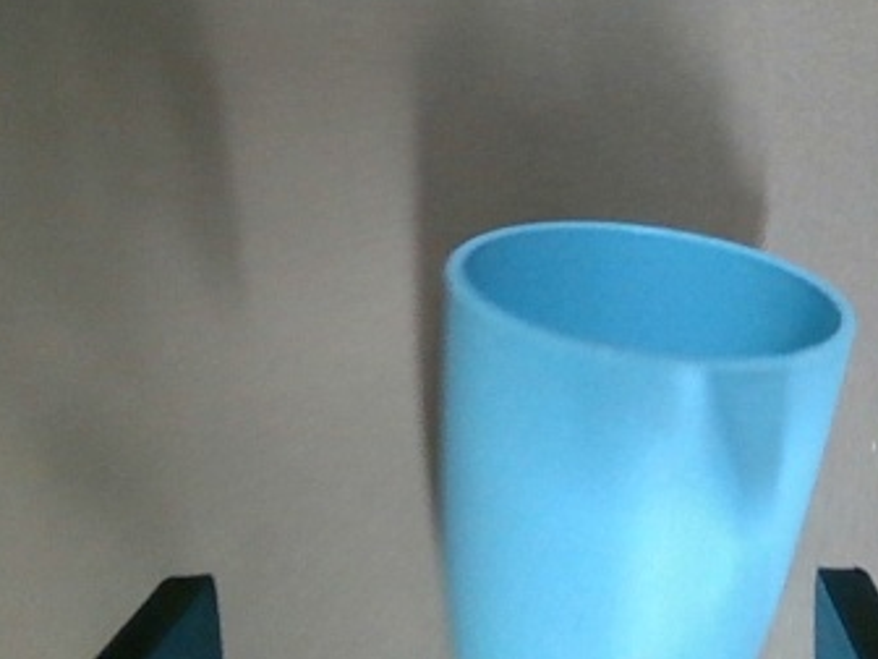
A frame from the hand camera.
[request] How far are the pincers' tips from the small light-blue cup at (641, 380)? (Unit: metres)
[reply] 0.043
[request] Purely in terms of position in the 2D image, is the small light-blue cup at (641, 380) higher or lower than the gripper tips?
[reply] higher
